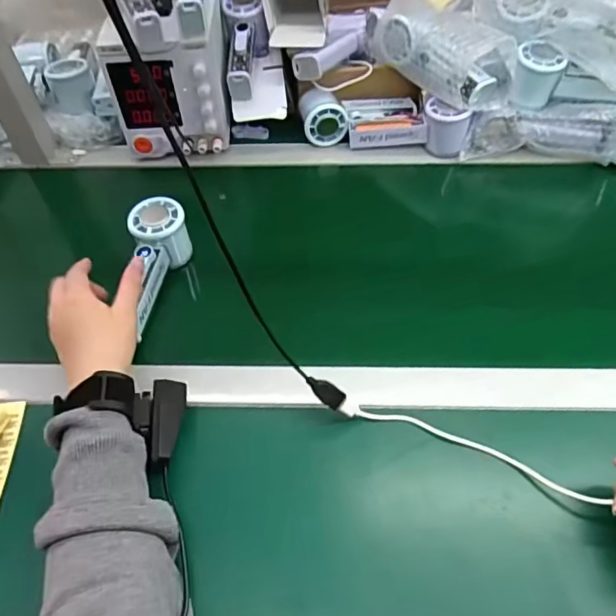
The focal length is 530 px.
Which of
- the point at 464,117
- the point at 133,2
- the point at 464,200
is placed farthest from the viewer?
the point at 464,200

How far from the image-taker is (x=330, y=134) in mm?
687

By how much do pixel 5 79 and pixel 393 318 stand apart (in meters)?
0.708

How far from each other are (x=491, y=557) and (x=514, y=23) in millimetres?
564

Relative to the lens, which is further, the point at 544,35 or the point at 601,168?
the point at 601,168

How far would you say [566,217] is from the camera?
766mm

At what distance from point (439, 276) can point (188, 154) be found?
50.4 cm

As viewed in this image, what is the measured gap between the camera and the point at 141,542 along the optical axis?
0.345 metres

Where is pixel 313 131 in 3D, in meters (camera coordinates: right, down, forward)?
(0.008, -0.228, 0.678)

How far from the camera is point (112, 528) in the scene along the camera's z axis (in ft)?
1.123

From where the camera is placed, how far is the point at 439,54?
2.018 ft

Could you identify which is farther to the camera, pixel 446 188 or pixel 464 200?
pixel 464 200

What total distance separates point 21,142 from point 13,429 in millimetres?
382

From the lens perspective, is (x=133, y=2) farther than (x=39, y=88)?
No

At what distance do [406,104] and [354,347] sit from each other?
1.546 feet

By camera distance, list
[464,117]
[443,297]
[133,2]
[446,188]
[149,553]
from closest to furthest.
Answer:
1. [149,553]
2. [133,2]
3. [464,117]
4. [446,188]
5. [443,297]

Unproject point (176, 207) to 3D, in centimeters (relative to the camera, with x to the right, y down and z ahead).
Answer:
(-13.8, -10.5, 55.1)

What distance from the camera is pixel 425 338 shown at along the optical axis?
3.281 feet

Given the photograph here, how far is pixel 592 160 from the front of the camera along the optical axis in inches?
25.73

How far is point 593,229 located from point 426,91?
0.335 metres

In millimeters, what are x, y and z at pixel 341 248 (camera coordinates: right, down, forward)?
(64, -113, 995)

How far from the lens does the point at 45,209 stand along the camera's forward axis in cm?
77.1

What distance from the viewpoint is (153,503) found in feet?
1.208
